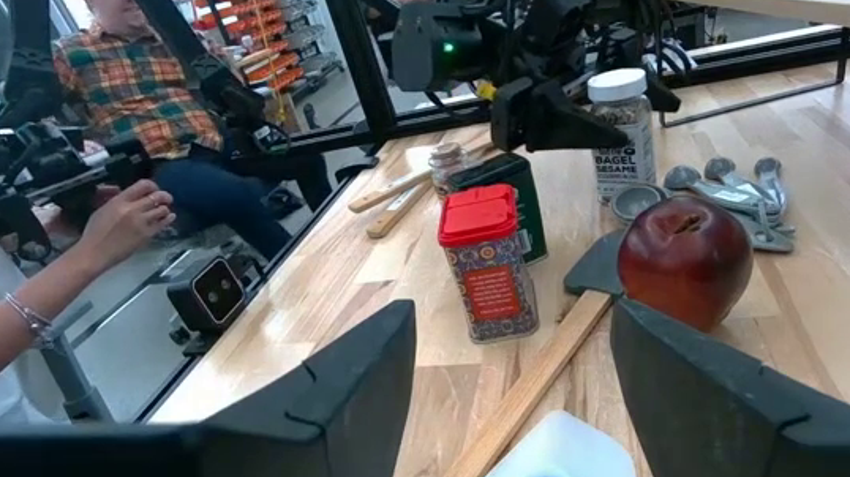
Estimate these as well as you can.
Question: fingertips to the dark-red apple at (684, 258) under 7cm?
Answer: nope

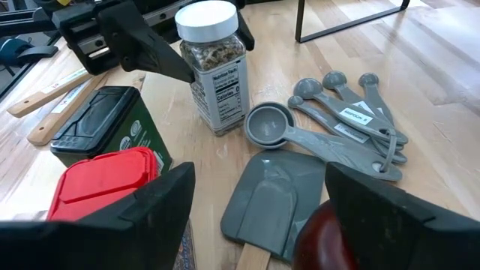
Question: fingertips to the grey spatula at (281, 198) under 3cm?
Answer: nope

